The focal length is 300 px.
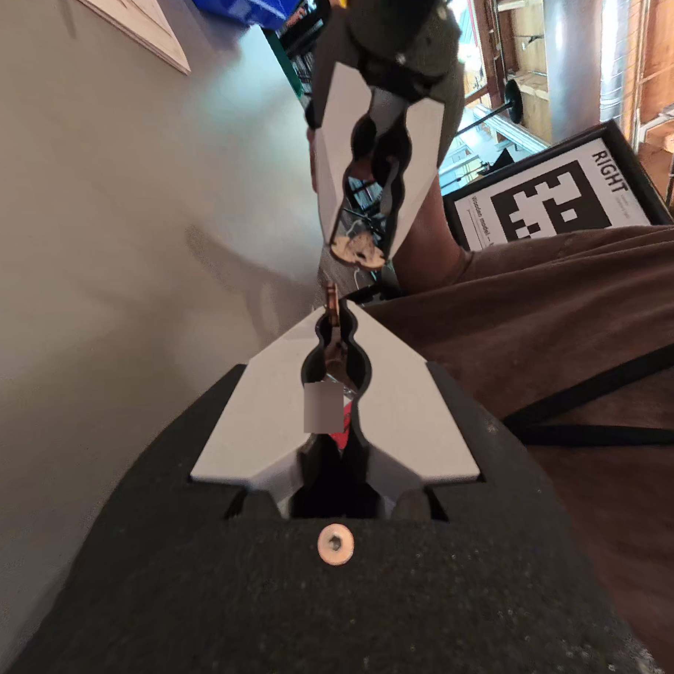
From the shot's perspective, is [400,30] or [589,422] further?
[589,422]

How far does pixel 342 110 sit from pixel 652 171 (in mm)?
5172

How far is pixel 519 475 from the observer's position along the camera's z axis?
0.210 ft

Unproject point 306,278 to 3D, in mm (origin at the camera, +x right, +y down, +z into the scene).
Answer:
(-32, -64, 325)

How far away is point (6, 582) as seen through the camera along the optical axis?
0.276ft

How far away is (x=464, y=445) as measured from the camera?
7.0 centimetres

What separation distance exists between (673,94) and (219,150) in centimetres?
496.5

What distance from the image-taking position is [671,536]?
17.7 centimetres

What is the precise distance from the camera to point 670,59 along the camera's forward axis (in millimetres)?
2788

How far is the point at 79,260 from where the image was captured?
0.129 meters

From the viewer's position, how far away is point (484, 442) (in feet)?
0.233

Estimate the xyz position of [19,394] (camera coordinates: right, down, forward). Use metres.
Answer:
(-0.105, 0.019, 0.099)

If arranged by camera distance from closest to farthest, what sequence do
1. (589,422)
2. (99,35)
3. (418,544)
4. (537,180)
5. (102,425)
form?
1. (418,544)
2. (102,425)
3. (99,35)
4. (589,422)
5. (537,180)

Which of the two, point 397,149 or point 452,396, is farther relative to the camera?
point 397,149

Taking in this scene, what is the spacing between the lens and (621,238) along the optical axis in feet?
1.023

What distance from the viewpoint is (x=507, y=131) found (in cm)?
483.6

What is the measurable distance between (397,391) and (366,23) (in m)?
0.215

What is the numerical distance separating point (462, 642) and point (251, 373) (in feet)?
0.244

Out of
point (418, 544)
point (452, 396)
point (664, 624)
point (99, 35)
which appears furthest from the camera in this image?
point (99, 35)

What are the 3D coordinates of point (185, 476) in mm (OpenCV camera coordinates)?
(-32, 30, 64)

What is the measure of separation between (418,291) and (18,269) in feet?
1.237

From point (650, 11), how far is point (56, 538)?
493.6 cm

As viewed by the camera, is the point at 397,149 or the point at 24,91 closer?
the point at 24,91
